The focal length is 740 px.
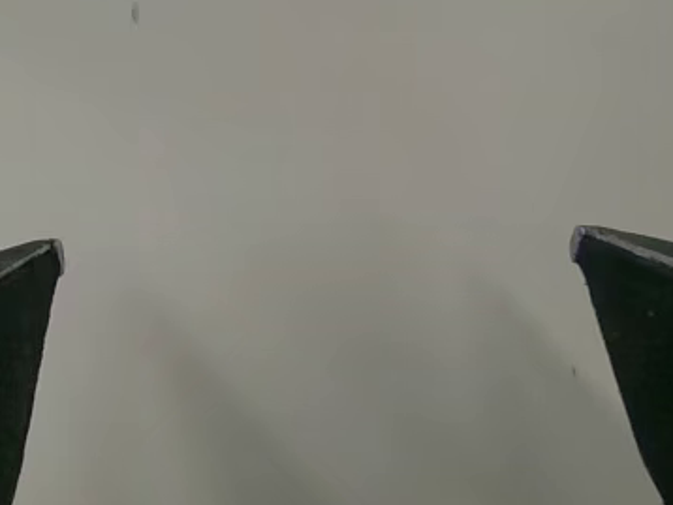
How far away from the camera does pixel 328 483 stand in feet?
0.453

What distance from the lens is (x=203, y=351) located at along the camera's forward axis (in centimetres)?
14.1

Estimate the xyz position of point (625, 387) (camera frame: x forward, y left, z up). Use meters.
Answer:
(0.095, -0.035, -0.016)

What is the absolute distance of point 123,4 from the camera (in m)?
0.189

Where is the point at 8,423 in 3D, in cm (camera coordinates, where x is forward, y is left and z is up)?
(7.9, 3.6, -1.9)

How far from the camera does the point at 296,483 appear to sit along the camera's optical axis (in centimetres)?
13.7

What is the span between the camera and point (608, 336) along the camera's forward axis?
10.0cm

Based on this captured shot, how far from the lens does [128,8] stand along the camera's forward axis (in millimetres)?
188

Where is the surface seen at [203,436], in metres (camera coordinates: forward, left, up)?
(0.135, 0.024, -0.034)

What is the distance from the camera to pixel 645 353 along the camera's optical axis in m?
0.090

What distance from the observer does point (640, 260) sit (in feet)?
0.301

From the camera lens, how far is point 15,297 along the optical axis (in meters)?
0.083
